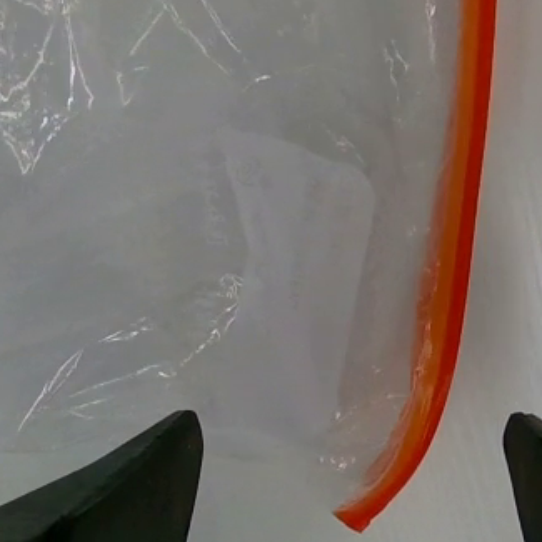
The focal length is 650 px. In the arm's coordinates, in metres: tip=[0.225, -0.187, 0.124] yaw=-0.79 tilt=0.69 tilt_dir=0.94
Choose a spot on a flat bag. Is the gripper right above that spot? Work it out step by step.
Flat bag: at (130, 210)
Going straight down, the gripper lands at: (399, 347)
Error right in the picture ≈ -0.111 m
Error up in the picture ≈ 0.053 m
Picture right, in the arm's axes = (cos(yaw), sin(yaw)) = (cos(-0.79), sin(-0.79)) = (0.704, -0.710)
Picture up, in the arm's axes = (-sin(yaw), cos(yaw)) = (0.710, 0.704)
Move = error right × picture right + error up × picture up = -0.111 × (0.704, -0.710) + 0.053 × (0.710, 0.704) = (-0.041, 0.116) m
Target = tip + move = (0.225, -0.187) + (-0.041, 0.116) = (0.184, -0.071) m
Distance to move = √((-0.041)² + 0.116²) = 0.123 m
Lined up (within 0.02 m)? 0.123 ≥ 0.02, so no
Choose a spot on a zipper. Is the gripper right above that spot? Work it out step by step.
Zipper: at (456, 260)
Going straight down, the gripper lands at: (399, 347)
Error right in the picture ≈ 0.022 m
Error up in the picture ≈ 0.035 m
Picture right, in the arm's axes = (cos(yaw), sin(yaw)) = (cos(-0.79), sin(-0.79)) = (0.704, -0.710)
Picture up, in the arm's axes = (-sin(yaw), cos(yaw)) = (0.710, 0.704)
Move = error right × picture right + error up × picture up = 0.022 × (0.704, -0.710) + 0.035 × (0.710, 0.704) = (0.040, 0.009) m
Target = tip + move = (0.225, -0.187) + (0.040, 0.009) = (0.265, -0.178) m
Distance to move = √(0.040² + 0.009²) = 0.041 m
Lined up (within 0.02 m)? 0.041 ≥ 0.02, so no
